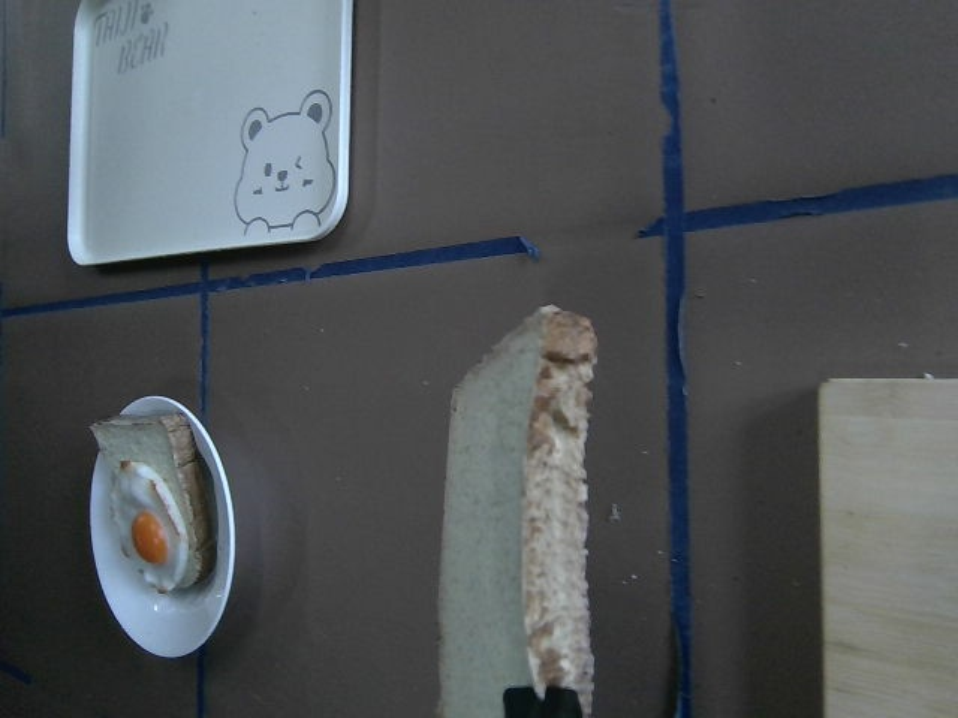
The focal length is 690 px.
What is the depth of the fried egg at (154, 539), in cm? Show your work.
Real size ≈ 10.7 cm
Endpoints: (133, 461), (168, 591)
Size in pixels = √((168 - 133)² + (591 - 461)²) = 135 px
Distance = focal length × real size / size in pixels = 690 × 10.7 / 135 = 54.7 cm
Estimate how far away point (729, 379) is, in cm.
33.7
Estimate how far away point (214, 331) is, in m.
0.56
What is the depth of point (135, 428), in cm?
53.1
